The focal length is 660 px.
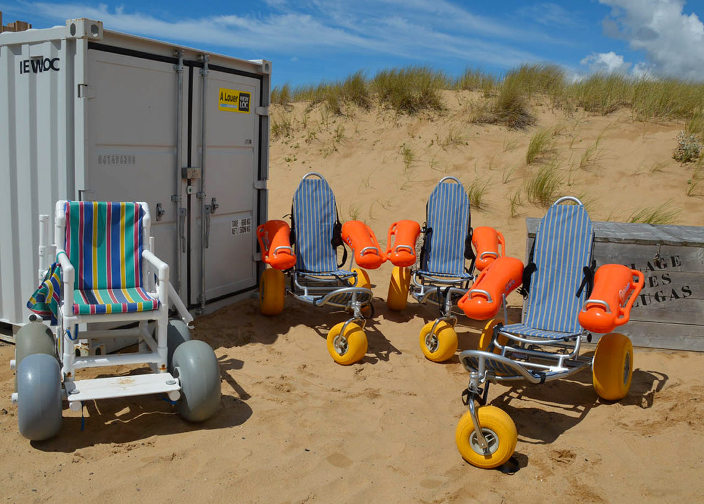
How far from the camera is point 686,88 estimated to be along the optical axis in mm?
12480

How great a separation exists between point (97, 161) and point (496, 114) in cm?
923

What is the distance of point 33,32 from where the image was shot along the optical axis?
4747mm

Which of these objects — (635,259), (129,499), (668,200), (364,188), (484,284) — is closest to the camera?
(129,499)

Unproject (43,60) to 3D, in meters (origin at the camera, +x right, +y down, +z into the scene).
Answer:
(-2.22, -1.38, 4.73)

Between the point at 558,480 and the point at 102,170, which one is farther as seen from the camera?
the point at 102,170

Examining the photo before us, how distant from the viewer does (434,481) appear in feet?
11.5

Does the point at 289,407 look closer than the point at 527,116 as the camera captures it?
Yes

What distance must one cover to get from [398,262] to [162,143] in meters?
2.33

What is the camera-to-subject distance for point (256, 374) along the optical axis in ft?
16.1

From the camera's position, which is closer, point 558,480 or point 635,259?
point 558,480

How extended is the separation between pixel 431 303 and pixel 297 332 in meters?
1.77

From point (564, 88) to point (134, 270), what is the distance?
1098cm

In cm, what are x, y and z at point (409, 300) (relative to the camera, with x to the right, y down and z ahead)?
(63, 53, 715)

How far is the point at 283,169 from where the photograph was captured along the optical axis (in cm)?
1289

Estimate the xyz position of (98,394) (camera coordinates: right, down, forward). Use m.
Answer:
(-1.44, 0.81, 3.74)

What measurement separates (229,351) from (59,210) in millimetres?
1847

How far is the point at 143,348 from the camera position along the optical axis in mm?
4682

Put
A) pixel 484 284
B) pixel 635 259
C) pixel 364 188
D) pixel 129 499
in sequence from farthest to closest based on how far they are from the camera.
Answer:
pixel 364 188 → pixel 635 259 → pixel 484 284 → pixel 129 499

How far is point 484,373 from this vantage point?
3892 mm

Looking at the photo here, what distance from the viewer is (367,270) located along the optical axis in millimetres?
8352

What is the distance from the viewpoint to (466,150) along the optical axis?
1175 cm

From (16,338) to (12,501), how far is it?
4.93 ft
